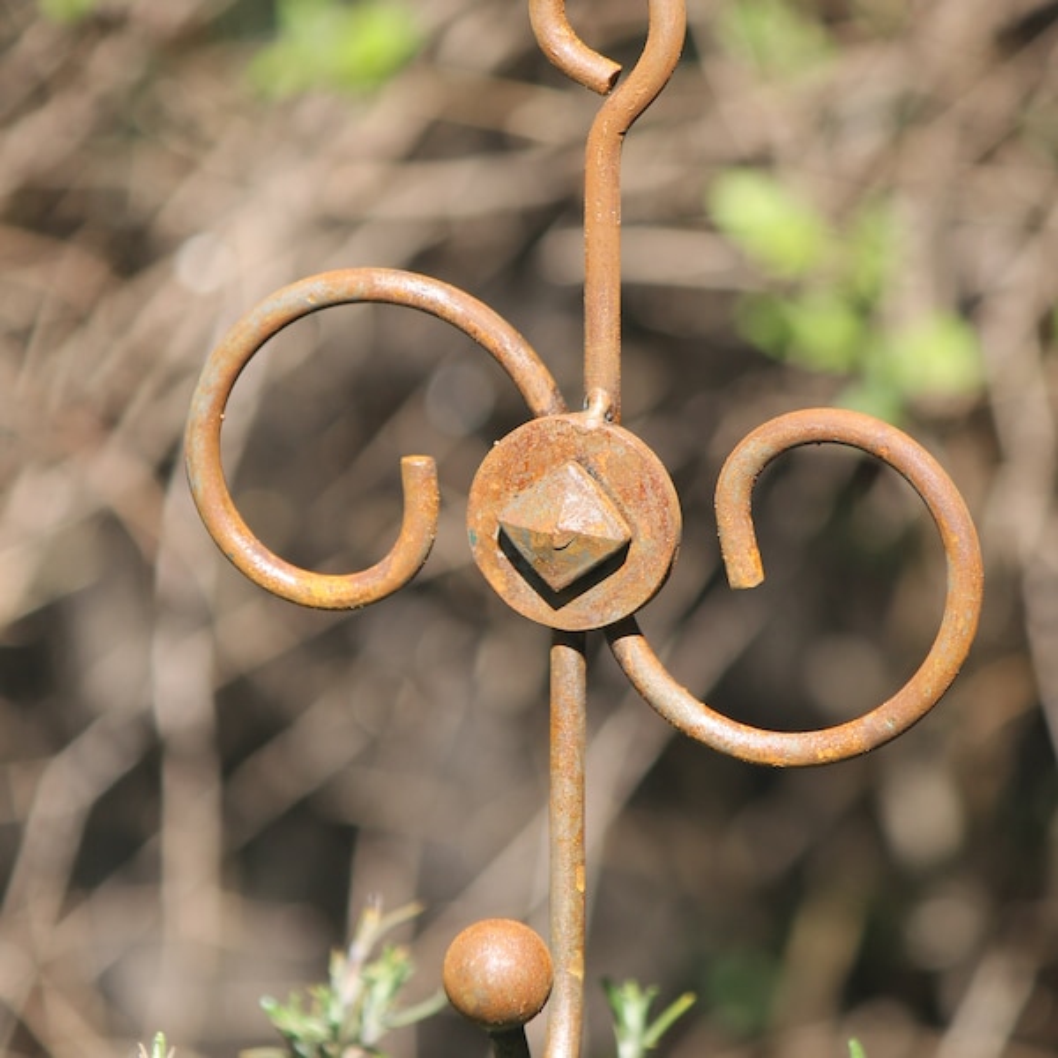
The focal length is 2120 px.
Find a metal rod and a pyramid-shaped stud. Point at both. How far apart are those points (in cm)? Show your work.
Metal rod: pixel (566, 843), depth ≈ 39.7 cm
Pyramid-shaped stud: pixel (565, 526), depth ≈ 37.8 cm
Offset across the image ≈ 5.9 cm
Depth offset = 39.7 − 37.8 = 1.9 cm
Straight-line distance = √(offset across the image² + depth offset²) = √(5.9² + 1.9²) = 6.2 cm
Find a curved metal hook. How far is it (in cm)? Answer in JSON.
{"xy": [411, 466], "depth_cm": 39.3}
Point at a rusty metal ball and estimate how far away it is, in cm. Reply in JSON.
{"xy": [498, 974], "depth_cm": 37.7}
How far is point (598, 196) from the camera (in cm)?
39.4
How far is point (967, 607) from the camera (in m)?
0.37
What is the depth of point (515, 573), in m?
0.39
